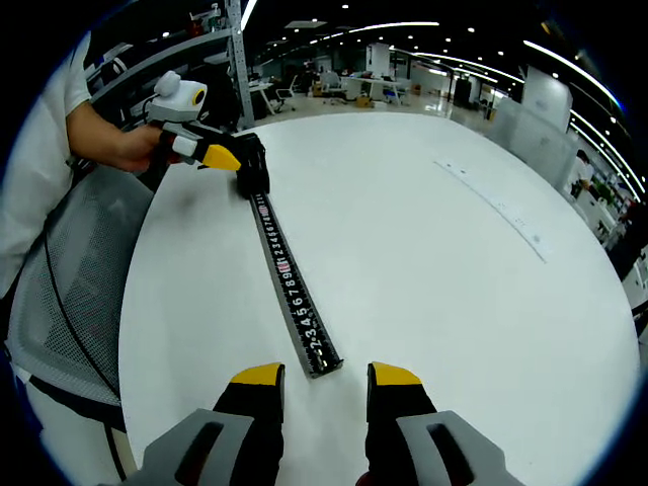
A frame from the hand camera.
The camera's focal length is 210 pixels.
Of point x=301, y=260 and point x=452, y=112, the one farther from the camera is point x=452, y=112.
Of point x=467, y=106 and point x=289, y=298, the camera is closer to point x=289, y=298.
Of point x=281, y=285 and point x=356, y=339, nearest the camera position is point x=356, y=339.
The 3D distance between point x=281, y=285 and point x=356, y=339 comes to 0.08 m.
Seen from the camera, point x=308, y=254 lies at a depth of 0.21 m.
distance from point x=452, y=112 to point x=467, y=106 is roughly 1.05 m
